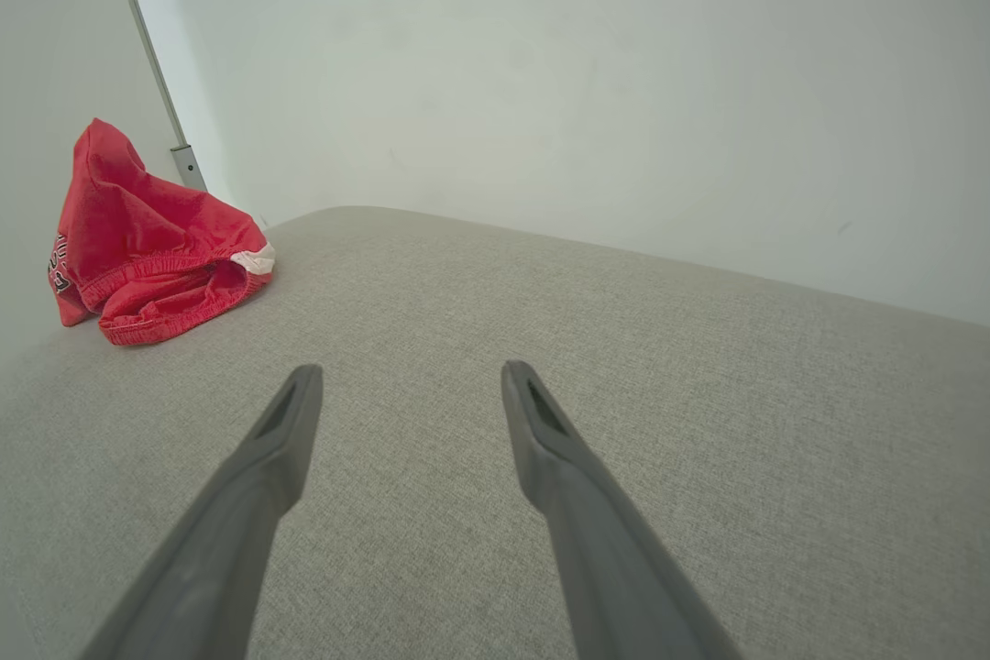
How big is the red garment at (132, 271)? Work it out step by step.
Real size ≈ 13.9 cm
Edge pixels: (99, 323), (187, 188)
Apparent size = √((187 - 99)² + (323 - 188)²) = 161 px
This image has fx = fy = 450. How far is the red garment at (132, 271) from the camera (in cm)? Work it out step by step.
Distance = focal length × real size / apparent size = 450 × 13.9 / 161 = 38.9 cm
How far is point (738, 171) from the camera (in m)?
0.46
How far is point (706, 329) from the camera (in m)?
0.28
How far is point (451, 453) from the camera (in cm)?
22.6
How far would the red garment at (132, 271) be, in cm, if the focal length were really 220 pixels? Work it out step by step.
Distance = focal length × real size / apparent size = 220 × 13.9 / 161 = 19.0 cm
